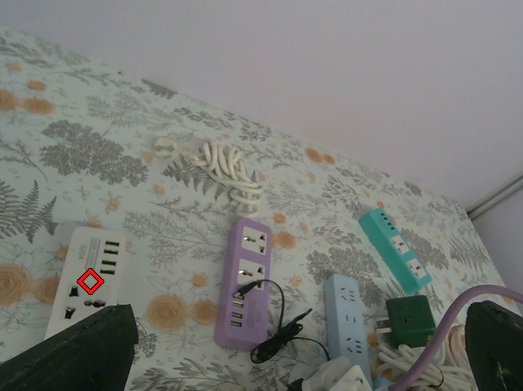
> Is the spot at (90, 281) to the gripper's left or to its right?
From what I can see, left.
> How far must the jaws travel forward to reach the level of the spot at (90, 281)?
Around 18.2 cm forward.
